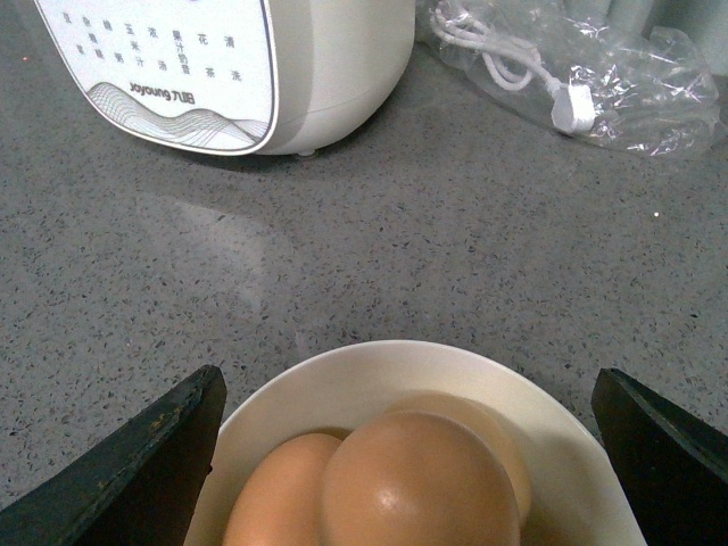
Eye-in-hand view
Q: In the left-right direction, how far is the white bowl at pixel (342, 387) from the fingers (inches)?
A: 0.6 in to the left.
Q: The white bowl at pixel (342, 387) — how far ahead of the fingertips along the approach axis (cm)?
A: Approximately 3.1 cm.
